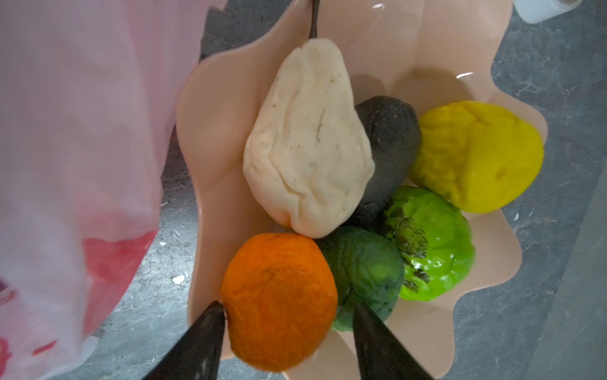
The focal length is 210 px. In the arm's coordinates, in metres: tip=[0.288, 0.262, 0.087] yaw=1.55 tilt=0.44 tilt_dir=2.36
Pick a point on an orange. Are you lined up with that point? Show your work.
Orange: pixel (279, 302)
Where the gripper would land: (288, 311)
Error right in the image ≈ -0.006 m
Error up in the image ≈ 0.011 m
Image right, in the arm's axes = (cos(yaw), sin(yaw)) = (cos(1.55), sin(1.55)) = (0.021, 1.000)
Image up, in the arm's axes = (-sin(yaw), cos(yaw)) = (-1.000, 0.021)
Move = error right × image right + error up × image up = -0.006 × (0.021, 1.000) + 0.011 × (-1.000, 0.021) = (-0.011, -0.006) m
Goal = tip + move = (0.288, 0.262) + (-0.011, -0.006) = (0.277, 0.256) m
Length of the move = √((-0.011)² + (-0.006)²) = 0.013 m
Lined up (within 0.02 m)? 0.013 < 0.02, so yes
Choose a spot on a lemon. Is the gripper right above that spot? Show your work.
Lemon: pixel (476, 154)
Where the gripper would land: (288, 311)
Error right in the image ≈ 0.112 m
Error up in the image ≈ 0.064 m
Image right, in the arm's axes = (cos(yaw), sin(yaw)) = (cos(1.55), sin(1.55)) = (0.021, 1.000)
Image up, in the arm's axes = (-sin(yaw), cos(yaw)) = (-1.000, 0.021)
Move = error right × image right + error up × image up = 0.112 × (0.021, 1.000) + 0.064 × (-1.000, 0.021) = (-0.062, 0.113) m
Goal = tip + move = (0.288, 0.262) + (-0.062, 0.113) = (0.226, 0.375) m
Length of the move = √((-0.062)² + 0.113²) = 0.129 m
Lined up (within 0.02 m)? 0.129 ≥ 0.02, so no
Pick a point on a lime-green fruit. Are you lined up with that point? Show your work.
Lime-green fruit: pixel (430, 243)
Where the gripper would land: (288, 311)
Error right in the image ≈ 0.090 m
Error up in the image ≈ 0.016 m
Image right, in the arm's axes = (cos(yaw), sin(yaw)) = (cos(1.55), sin(1.55)) = (0.021, 1.000)
Image up, in the arm's axes = (-sin(yaw), cos(yaw)) = (-1.000, 0.021)
Move = error right × image right + error up × image up = 0.090 × (0.021, 1.000) + 0.016 × (-1.000, 0.021) = (-0.014, 0.090) m
Goal = tip + move = (0.288, 0.262) + (-0.014, 0.090) = (0.274, 0.352) m
Length of the move = √((-0.014)² + 0.090²) = 0.091 m
Lined up (within 0.02 m)? 0.091 ≥ 0.02, so no
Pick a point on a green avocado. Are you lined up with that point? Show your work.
Green avocado: pixel (364, 273)
Where the gripper would land: (288, 311)
Error right in the image ≈ 0.039 m
Error up in the image ≈ 0.011 m
Image right, in the arm's axes = (cos(yaw), sin(yaw)) = (cos(1.55), sin(1.55)) = (0.021, 1.000)
Image up, in the arm's axes = (-sin(yaw), cos(yaw)) = (-1.000, 0.021)
Move = error right × image right + error up × image up = 0.039 × (0.021, 1.000) + 0.011 × (-1.000, 0.021) = (-0.010, 0.039) m
Goal = tip + move = (0.288, 0.262) + (-0.010, 0.039) = (0.278, 0.301) m
Length of the move = √((-0.010)² + 0.039²) = 0.040 m
Lined up (within 0.02 m)? 0.040 ≥ 0.02, so no
